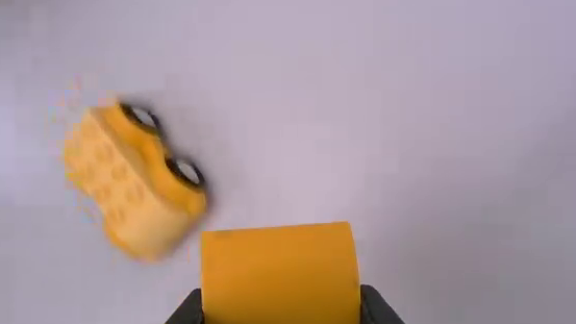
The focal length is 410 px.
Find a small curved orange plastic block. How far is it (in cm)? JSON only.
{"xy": [113, 158], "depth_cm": 22.9}
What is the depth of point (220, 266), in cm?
8.2
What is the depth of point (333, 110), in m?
0.226
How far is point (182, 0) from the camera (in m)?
0.274
